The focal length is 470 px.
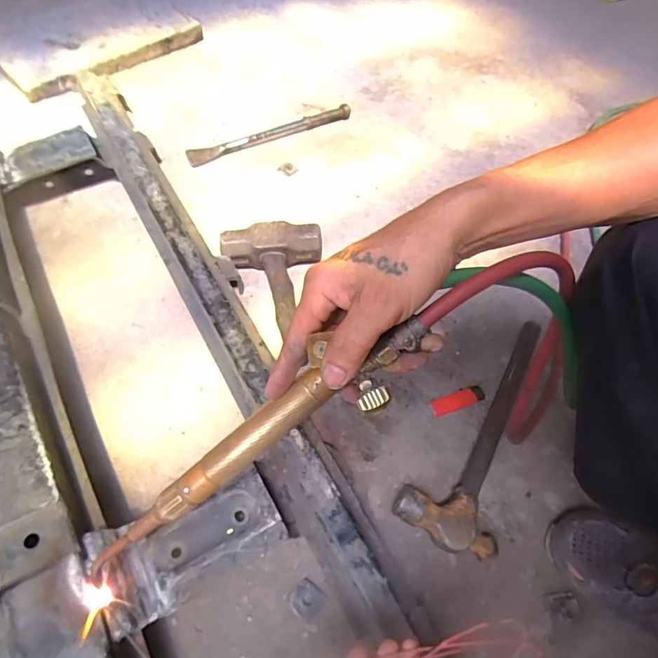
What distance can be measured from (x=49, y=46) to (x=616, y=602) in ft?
4.649

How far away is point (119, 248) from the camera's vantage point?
0.784 metres

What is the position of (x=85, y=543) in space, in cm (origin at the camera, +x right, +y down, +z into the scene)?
(-23.2, 20.5, 44.1)

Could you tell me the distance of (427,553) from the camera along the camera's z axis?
1.769ft

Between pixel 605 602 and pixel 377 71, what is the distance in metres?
1.116

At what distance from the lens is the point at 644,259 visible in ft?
0.987

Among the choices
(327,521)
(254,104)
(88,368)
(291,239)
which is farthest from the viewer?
(254,104)

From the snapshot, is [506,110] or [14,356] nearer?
[14,356]

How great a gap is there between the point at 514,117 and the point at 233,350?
2.792ft

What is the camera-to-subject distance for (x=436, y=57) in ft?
3.766

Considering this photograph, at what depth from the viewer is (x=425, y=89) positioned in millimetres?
1091

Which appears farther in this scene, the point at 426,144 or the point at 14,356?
the point at 426,144

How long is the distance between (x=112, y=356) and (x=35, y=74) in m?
0.713

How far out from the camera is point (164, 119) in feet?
3.273

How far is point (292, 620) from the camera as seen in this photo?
19.48 inches

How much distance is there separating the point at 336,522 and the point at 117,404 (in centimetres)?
33.7

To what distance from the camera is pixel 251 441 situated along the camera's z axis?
1.099ft

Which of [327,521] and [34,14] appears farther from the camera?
[34,14]

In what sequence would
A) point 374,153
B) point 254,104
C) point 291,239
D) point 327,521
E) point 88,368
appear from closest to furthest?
1. point 327,521
2. point 88,368
3. point 291,239
4. point 374,153
5. point 254,104

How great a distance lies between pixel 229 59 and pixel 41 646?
114.1cm

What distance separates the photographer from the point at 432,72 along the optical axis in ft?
3.671

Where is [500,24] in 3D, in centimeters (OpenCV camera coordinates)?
(44.9, -79.4, 124.3)

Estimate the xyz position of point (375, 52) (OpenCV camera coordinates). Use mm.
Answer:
(112, -661, 1136)
